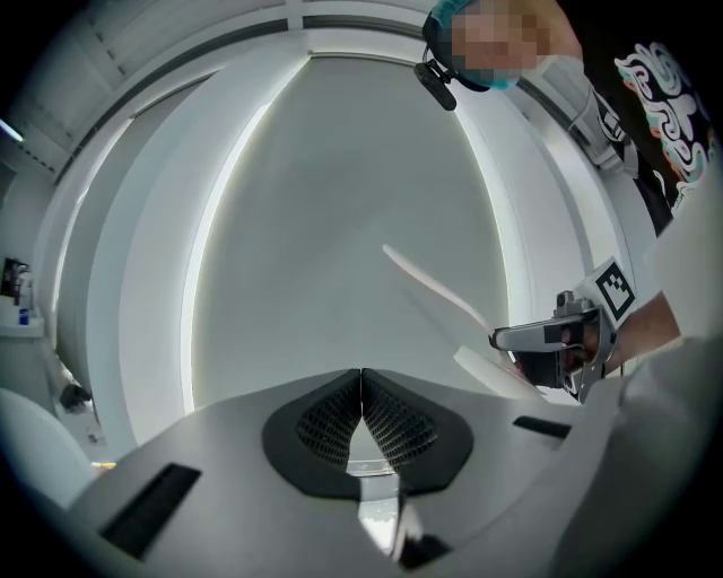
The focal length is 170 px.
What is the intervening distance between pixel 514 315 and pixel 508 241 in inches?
8.23

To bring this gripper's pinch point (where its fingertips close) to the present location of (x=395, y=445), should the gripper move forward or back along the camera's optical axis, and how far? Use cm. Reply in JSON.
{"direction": "back", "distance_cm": 4.1}

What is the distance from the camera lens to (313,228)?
0.35 m

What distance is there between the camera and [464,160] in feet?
1.45

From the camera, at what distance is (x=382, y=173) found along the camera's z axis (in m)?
0.39

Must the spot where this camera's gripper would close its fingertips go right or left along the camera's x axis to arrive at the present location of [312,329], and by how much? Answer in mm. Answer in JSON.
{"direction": "left", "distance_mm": 104}

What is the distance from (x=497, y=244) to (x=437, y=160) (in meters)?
0.31

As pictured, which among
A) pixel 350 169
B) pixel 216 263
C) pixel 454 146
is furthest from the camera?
pixel 454 146

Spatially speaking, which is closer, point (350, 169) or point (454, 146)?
point (350, 169)

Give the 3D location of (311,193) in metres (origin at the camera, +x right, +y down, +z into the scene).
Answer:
(-0.119, -0.226, 0.366)

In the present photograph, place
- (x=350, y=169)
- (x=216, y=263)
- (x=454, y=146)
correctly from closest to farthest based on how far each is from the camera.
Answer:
1. (x=216, y=263)
2. (x=350, y=169)
3. (x=454, y=146)

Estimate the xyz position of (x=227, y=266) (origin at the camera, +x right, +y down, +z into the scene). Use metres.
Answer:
(-0.299, -0.048, 0.323)

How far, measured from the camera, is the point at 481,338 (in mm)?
356

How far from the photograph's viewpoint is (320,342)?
321 millimetres

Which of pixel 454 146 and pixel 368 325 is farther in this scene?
pixel 454 146

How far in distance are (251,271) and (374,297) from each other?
0.878ft

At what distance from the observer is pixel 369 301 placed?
0.34 meters

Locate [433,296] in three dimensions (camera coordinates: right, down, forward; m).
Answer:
(0.157, 0.017, 0.357)

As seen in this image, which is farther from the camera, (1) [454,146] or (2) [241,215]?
(1) [454,146]

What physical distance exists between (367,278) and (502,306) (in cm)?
36.6

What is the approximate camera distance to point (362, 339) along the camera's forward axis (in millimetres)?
331

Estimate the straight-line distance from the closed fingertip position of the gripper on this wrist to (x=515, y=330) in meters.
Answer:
0.16

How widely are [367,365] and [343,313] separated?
115mm

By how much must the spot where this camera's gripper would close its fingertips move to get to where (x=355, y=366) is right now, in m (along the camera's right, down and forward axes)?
(-0.020, 0.102, 0.211)

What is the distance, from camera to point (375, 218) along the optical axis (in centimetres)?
37.1

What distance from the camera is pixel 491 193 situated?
16.81 inches

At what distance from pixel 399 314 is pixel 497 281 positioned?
295 mm
